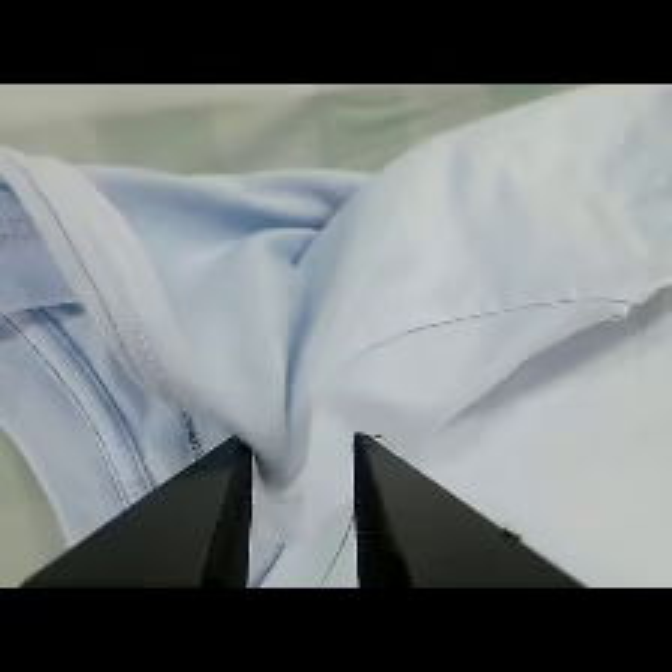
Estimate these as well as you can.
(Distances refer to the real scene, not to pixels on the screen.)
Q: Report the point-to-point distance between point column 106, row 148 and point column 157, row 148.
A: 0.6 in
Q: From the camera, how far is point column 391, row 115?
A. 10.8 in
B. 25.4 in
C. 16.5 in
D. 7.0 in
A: A. 10.8 in
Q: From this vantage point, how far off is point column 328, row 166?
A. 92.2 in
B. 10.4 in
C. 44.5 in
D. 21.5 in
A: B. 10.4 in
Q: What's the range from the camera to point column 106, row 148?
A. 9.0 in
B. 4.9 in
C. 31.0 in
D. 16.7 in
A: A. 9.0 in
